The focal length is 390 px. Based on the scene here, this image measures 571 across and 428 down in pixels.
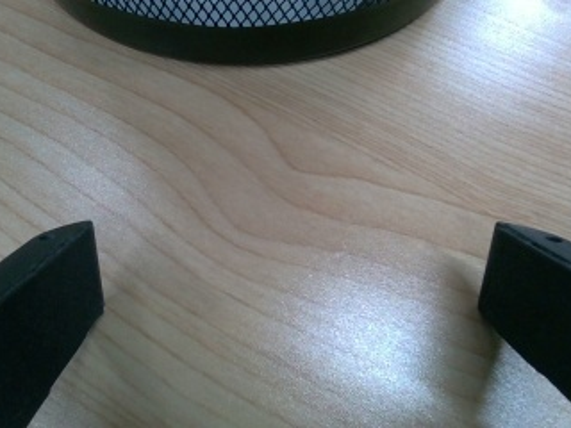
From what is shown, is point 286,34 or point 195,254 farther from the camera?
point 286,34

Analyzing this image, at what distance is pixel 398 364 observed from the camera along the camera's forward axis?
9.3 cm

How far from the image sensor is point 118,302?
94mm

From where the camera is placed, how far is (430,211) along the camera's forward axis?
0.112m

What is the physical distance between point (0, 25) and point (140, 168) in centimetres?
8.8

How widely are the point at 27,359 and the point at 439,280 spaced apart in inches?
3.63

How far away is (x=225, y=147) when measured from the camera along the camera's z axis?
0.384ft

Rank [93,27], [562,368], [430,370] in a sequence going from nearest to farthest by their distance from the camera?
[562,368] → [430,370] → [93,27]

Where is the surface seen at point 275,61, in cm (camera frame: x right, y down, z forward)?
(-0.4, -5.2, 13.2)

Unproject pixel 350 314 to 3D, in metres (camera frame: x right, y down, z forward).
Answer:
(0.016, 0.025, 0.097)

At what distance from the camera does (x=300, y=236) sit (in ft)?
0.347

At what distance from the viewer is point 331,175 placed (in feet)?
0.377

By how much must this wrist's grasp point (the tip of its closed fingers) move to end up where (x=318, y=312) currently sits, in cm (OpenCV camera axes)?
(0.8, 1.6, -1.6)

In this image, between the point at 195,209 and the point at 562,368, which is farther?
the point at 195,209

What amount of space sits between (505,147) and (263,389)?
0.101 metres

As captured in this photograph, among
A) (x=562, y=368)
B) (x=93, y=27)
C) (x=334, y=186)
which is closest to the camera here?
(x=562, y=368)

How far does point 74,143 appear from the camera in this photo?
0.374 feet

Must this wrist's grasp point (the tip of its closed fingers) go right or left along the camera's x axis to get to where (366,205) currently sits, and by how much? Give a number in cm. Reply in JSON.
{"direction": "right", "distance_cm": 2.3}

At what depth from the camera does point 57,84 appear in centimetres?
12.4

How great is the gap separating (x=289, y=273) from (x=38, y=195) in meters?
0.075

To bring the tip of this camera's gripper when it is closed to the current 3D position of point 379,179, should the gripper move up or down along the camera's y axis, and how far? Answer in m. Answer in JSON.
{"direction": "up", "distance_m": 0.019}

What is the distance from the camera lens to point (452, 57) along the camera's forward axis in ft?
0.461

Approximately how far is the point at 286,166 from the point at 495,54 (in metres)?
0.089

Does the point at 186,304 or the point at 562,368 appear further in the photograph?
the point at 186,304

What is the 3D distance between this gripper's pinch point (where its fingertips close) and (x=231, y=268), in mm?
20

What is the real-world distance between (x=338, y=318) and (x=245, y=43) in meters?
0.089

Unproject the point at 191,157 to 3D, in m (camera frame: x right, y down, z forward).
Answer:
(-0.028, -0.017, 0.115)
